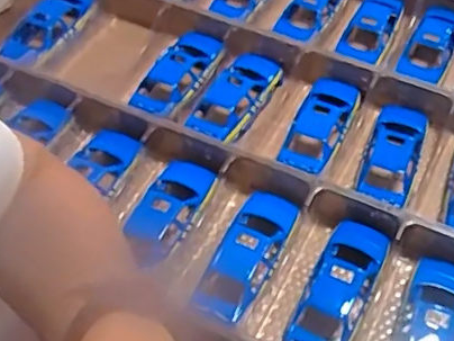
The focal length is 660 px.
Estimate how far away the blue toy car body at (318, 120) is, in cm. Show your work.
Opposite edges: (342, 81), (298, 168)
True span ≈ 9.3 cm
Span in pixels = √((342 − 298)² + (168 − 81)²) = 97 px
Depth = focal length × true span ÷ span in pixels = 660 × 9.3 ÷ 97 = 63.3 cm
